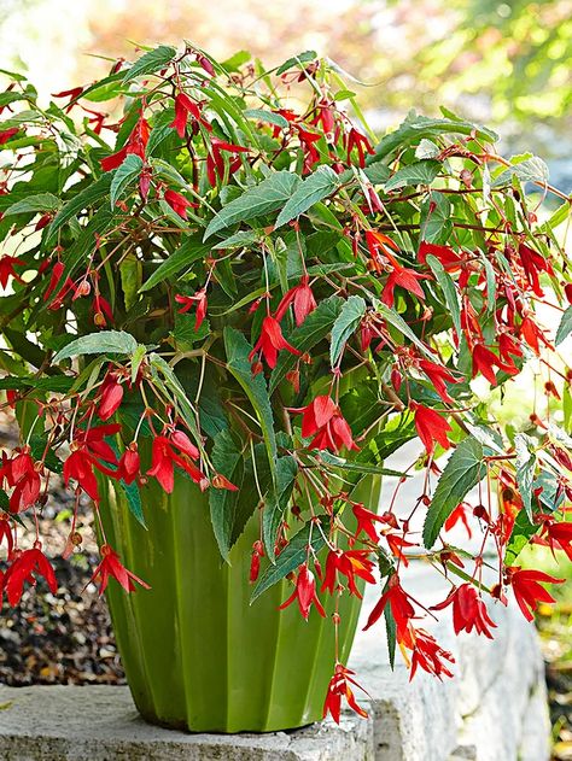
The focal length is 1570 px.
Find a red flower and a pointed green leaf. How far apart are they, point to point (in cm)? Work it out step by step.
Red flower: at (396, 609), depth ~ 142.6 cm
Pointed green leaf: at (251, 388), depth ~ 140.3 cm
Gap across the image ~ 24.0 cm
Depth gap = 142.6 - 140.3 = 2.3 cm
Straight-line distance = sqrt(gap across the image**2 + depth gap**2) = sqrt(24.0**2 + 2.3**2) = 24.1 cm
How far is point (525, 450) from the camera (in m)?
1.402
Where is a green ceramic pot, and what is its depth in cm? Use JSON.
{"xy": [215, 624], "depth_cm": 160.3}
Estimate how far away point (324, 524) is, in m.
1.464
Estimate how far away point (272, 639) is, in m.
1.612
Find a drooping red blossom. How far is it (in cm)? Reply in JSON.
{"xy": [340, 692], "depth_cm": 148.0}
